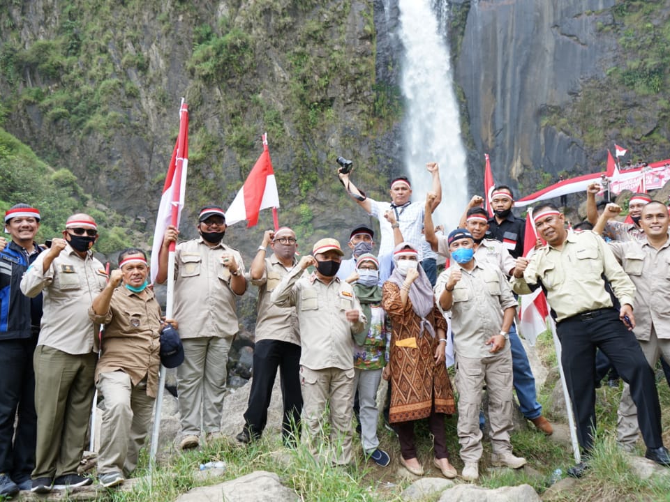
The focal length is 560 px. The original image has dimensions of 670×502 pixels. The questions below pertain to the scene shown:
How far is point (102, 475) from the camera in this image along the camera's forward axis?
12.6 feet

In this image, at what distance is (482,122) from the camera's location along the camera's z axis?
965 inches

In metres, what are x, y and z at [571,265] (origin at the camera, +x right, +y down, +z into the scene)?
(1.79, 0.11, 4.33)

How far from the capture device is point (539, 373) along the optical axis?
8.04 m

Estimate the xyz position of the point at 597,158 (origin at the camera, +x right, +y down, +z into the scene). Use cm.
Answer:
(1081, -381, 2347)

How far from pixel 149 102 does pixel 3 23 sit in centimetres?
907

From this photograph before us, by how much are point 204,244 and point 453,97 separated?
21430 mm

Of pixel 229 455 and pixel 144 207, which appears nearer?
pixel 229 455

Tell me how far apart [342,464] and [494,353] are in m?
1.58

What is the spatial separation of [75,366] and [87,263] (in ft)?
2.57

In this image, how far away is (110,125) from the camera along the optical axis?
2546cm

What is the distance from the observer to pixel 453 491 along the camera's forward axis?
3882mm

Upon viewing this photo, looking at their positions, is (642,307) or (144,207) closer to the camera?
(642,307)

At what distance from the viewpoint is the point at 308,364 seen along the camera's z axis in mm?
4465

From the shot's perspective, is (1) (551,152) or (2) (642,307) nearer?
(2) (642,307)

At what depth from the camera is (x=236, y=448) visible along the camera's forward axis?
4445 millimetres

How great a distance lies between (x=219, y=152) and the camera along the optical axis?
962 inches

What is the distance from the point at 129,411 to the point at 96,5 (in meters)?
27.5

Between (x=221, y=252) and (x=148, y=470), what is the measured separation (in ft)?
6.29

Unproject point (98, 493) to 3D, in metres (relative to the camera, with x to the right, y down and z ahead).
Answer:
(-1.62, 1.66, 3.82)

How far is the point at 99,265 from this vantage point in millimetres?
4438
